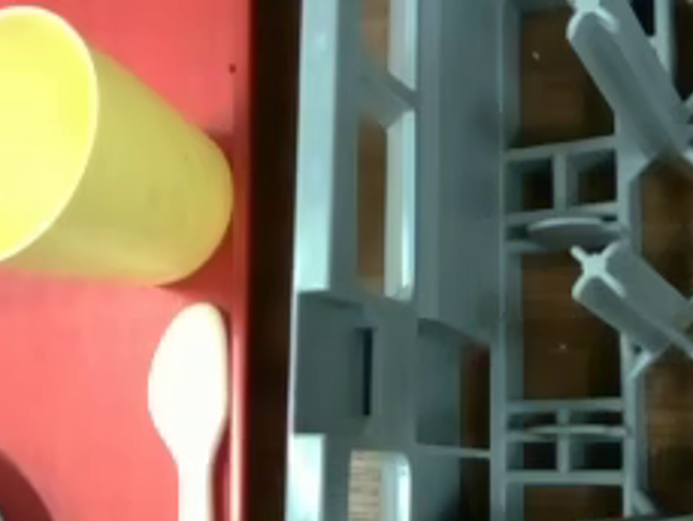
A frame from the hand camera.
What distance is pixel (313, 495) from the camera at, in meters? 0.194
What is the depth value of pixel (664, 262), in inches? 10.3
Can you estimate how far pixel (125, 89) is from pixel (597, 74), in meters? 0.137
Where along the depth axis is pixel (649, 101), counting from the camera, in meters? 0.229
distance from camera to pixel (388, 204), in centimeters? 24.3
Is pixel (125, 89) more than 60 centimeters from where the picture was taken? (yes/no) No
